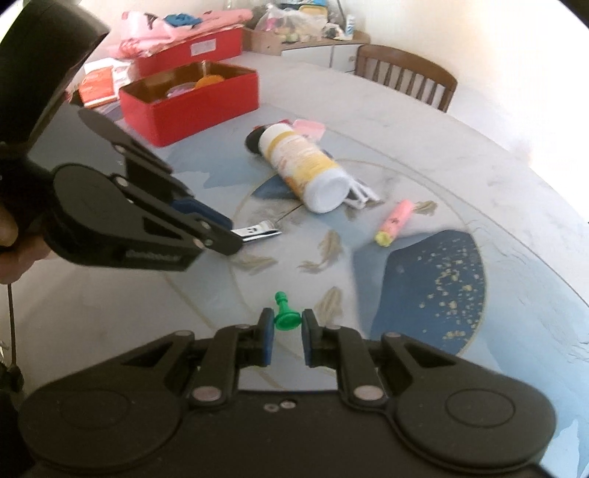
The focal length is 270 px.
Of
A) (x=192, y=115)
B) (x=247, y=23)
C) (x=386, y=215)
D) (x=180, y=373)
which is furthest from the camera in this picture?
(x=247, y=23)

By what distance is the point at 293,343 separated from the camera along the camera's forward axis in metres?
0.18

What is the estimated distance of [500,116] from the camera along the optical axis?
76.2 cm

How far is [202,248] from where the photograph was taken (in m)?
0.14

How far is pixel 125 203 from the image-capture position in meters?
0.10

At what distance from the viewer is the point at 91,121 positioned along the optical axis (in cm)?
12.5

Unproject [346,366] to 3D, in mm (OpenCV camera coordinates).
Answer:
(16, 31, 69)

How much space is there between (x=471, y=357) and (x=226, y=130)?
38.3cm

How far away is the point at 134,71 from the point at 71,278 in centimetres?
52.6

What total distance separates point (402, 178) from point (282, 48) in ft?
2.12

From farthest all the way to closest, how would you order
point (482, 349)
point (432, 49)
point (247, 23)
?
point (432, 49), point (247, 23), point (482, 349)

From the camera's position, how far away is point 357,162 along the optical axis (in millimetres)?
310

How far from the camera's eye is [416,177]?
30.2 centimetres

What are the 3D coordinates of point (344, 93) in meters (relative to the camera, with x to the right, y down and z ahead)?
(0.109, -0.306, 0.462)

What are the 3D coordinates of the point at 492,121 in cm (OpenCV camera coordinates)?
(84.3, -53.6, 80.4)

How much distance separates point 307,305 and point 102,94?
62.0 centimetres

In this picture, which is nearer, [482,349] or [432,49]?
[482,349]

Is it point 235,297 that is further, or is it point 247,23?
point 247,23

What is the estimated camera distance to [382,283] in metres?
0.21

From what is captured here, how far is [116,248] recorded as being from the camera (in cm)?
9.4

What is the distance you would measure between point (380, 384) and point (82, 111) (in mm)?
202

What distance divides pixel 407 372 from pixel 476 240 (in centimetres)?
25.0

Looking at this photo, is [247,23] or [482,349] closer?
[482,349]
